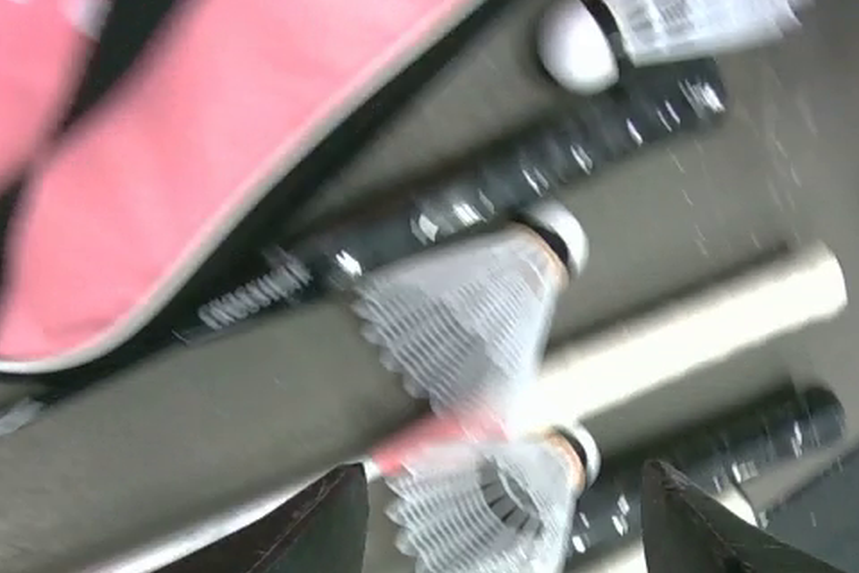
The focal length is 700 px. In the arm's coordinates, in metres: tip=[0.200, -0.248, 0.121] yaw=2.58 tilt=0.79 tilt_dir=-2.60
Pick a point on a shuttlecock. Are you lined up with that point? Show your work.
Shuttlecock: pixel (648, 13)
Where the gripper would land, going straight down: (377, 395)
Error right in the picture ≈ 0.085 m
Error up in the picture ≈ 0.126 m
Picture right, in the arm's axes = (cos(yaw), sin(yaw)) = (cos(2.58), sin(2.58)) = (-0.846, 0.533)
Picture up, in the arm's axes = (-sin(yaw), cos(yaw)) = (-0.533, -0.846)
Move = error right * picture right + error up * picture up = 0.085 * (-0.846, 0.533) + 0.126 * (-0.533, -0.846) = (-0.139, -0.061) m
Target = tip + move = (0.200, -0.248) + (-0.139, -0.061) = (0.061, -0.309) m
Distance to move = sqrt((-0.139)^2 + (-0.061)^2) = 0.152 m
Lined up (within 0.02 m)? 0.152 >= 0.02, so no
